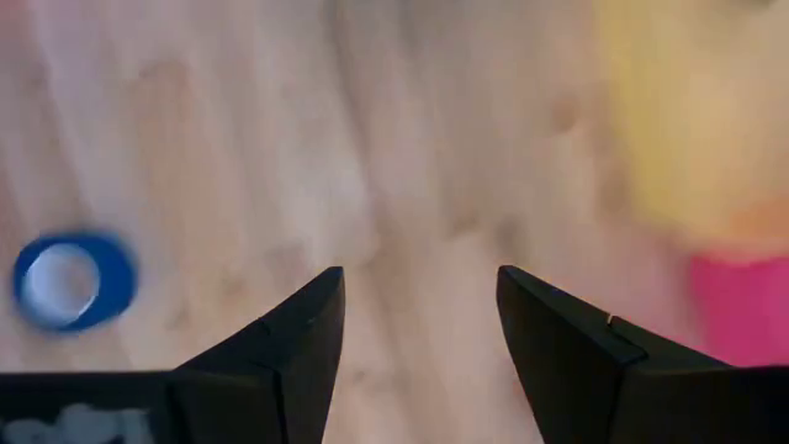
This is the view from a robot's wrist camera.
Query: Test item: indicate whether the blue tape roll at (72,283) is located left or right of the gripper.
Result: left
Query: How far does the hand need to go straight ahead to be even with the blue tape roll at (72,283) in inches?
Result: 4.7
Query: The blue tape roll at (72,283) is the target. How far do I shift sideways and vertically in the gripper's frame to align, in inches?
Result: left 8.2 / down 2.6
